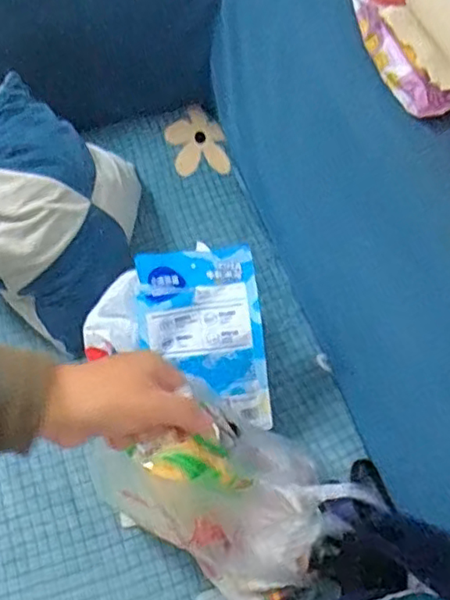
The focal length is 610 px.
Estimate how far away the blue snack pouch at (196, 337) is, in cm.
80.6
